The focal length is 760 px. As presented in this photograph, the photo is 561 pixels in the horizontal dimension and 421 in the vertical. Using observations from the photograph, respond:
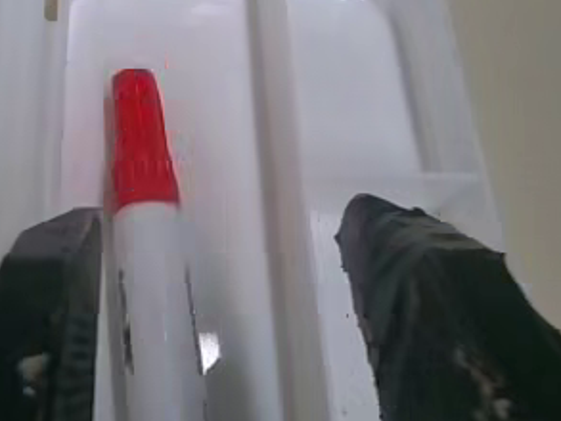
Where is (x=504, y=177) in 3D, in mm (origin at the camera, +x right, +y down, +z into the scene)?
(52, -8, 186)

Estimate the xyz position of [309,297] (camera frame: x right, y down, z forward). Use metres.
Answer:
(0.005, 0.018, 0.163)

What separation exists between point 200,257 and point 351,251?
0.06 meters

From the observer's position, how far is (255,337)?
157mm

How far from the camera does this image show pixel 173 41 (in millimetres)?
178

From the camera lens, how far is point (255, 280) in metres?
0.16

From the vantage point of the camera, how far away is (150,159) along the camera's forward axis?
0.15 meters

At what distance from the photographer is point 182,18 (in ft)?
0.59

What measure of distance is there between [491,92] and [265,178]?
6.4 centimetres

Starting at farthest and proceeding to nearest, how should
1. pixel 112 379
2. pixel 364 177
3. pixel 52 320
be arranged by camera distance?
1. pixel 364 177
2. pixel 112 379
3. pixel 52 320

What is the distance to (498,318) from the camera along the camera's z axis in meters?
0.07

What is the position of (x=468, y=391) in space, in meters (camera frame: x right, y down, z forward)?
(0.016, 0.016, 0.071)

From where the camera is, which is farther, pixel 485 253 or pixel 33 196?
pixel 33 196

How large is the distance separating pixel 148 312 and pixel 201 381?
0.053ft

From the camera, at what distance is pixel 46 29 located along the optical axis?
0.546 ft

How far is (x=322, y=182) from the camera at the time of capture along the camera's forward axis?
0.567 feet

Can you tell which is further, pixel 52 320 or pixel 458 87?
pixel 458 87

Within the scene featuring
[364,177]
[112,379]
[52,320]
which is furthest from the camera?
[364,177]

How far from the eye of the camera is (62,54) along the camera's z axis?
0.16 metres

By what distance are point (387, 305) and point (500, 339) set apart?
1.9 cm

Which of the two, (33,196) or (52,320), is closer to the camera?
(52,320)

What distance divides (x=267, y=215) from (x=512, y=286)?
9.3cm
